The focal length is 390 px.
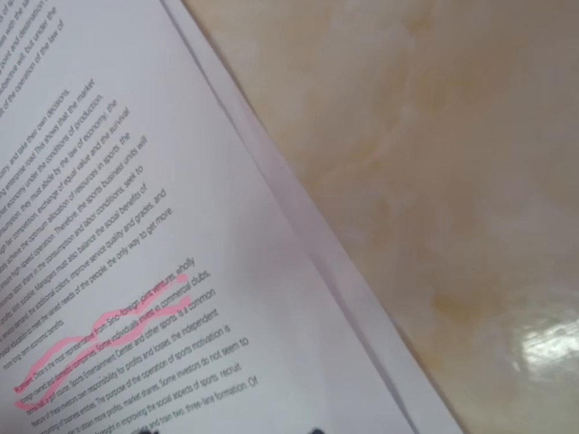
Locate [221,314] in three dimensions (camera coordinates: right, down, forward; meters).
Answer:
(-0.026, 0.033, 0.139)

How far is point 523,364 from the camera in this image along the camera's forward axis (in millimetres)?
115

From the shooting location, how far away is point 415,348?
122mm

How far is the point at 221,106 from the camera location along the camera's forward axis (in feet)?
0.422

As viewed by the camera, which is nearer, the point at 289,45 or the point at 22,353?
the point at 289,45

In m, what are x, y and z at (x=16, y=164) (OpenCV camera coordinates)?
(-0.124, -0.022, 0.160)

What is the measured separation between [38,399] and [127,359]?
6.9 centimetres

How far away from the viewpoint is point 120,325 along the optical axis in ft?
0.506

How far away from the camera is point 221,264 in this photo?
137mm

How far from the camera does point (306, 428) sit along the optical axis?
0.445ft

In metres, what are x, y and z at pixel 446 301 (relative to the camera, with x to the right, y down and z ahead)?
(0.043, 0.023, 0.118)

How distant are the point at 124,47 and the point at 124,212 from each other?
57 mm

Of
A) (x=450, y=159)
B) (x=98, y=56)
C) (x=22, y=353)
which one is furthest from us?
(x=22, y=353)

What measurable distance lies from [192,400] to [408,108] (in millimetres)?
124

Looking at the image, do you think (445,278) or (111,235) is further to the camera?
(111,235)

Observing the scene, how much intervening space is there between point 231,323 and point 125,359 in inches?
2.17

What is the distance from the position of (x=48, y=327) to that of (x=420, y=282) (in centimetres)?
16.1

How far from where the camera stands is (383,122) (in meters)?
0.116

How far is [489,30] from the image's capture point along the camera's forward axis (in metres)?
0.107

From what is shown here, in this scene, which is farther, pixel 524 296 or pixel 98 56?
pixel 98 56

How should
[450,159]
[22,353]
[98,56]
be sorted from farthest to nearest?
[22,353]
[98,56]
[450,159]

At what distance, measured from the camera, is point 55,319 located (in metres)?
0.166

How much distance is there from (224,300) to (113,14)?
0.105 m
